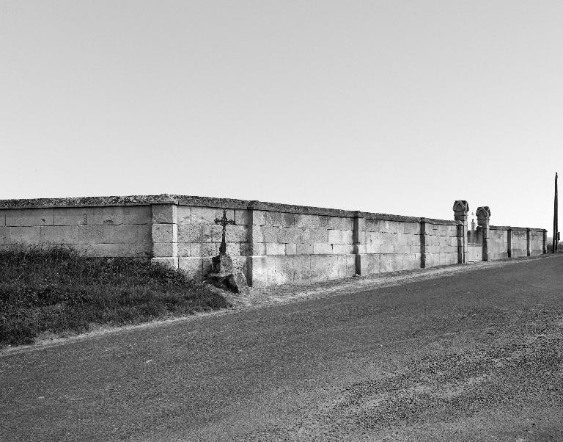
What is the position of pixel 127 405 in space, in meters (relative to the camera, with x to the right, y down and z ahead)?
(-1.33, 1.59, 4.21)

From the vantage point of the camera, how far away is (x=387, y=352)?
18.9ft

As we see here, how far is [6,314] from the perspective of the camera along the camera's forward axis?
7637 mm

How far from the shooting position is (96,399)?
4.39 metres

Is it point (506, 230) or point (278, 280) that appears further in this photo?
point (506, 230)

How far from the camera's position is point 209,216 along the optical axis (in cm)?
1217

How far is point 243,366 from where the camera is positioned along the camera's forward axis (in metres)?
5.27

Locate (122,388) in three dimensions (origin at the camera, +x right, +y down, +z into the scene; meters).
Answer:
(-1.52, 1.60, 4.67)

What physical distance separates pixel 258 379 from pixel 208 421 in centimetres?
102

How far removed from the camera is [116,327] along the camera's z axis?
7.90 m

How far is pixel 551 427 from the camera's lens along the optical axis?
11.9 ft

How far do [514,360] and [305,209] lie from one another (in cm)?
974

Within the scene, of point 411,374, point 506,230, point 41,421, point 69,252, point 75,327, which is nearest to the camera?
point 41,421

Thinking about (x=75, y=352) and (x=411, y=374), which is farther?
(x=75, y=352)

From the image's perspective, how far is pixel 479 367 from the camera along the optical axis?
506cm

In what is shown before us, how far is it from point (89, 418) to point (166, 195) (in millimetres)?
7779

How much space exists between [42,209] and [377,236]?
11.3 meters

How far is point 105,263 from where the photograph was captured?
36.5 ft

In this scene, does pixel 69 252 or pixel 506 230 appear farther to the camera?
pixel 506 230

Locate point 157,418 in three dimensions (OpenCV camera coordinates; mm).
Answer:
(-988, 1581, 3904)

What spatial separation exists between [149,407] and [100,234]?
828cm

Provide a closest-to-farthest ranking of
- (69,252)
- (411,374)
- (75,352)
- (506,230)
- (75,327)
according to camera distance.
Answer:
(411,374), (75,352), (75,327), (69,252), (506,230)

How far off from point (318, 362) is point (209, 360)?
125cm
